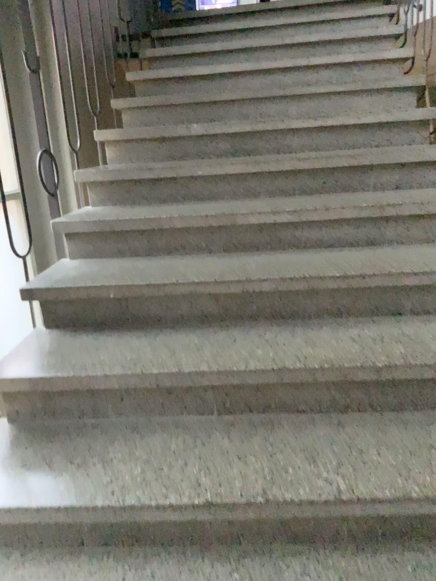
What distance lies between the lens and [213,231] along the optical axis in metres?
1.84

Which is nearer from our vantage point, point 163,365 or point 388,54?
point 163,365

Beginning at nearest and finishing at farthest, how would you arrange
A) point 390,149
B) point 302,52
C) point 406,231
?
point 406,231 < point 390,149 < point 302,52

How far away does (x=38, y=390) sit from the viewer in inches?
55.1

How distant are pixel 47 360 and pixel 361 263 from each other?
105 cm

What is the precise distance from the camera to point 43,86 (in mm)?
1846

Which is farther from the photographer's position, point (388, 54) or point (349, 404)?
point (388, 54)

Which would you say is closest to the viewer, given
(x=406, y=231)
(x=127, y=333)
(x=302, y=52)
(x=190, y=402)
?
(x=190, y=402)

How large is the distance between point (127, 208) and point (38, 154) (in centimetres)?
40

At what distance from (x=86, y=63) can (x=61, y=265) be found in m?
1.87

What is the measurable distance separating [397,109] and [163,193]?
3.88 ft

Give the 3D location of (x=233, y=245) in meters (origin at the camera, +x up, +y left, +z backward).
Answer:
(0.15, -0.06, -1.84)

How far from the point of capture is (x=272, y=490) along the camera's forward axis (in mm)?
1066

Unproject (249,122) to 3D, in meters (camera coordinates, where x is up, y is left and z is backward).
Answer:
(0.82, -0.17, -2.45)

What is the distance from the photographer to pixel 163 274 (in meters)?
1.64

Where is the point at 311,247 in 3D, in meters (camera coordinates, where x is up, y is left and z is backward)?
(0.14, -0.35, -1.78)

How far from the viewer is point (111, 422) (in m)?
1.37

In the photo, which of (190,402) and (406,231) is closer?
(190,402)

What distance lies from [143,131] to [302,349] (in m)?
1.48

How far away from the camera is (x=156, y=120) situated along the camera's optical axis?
254cm

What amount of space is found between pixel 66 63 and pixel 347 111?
5.53 ft

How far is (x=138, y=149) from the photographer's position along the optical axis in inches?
93.3

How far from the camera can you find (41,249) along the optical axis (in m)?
2.30
